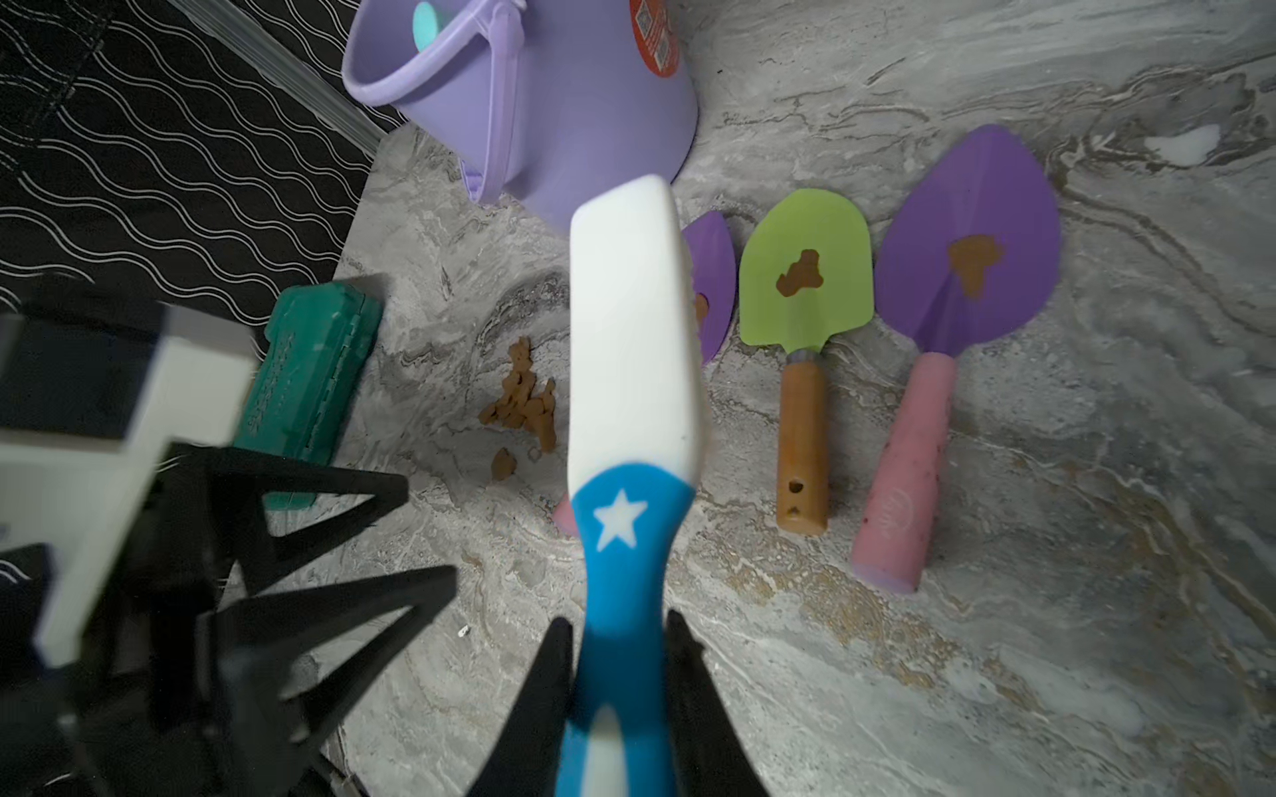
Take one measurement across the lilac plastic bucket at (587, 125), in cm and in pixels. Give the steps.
True size ≈ 20.6 cm
Edge pixels: (405, 116), (698, 116)
Apparent size = 698 - 405 = 293 px
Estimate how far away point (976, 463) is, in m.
0.201
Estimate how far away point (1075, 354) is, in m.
0.194
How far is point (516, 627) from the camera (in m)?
0.306
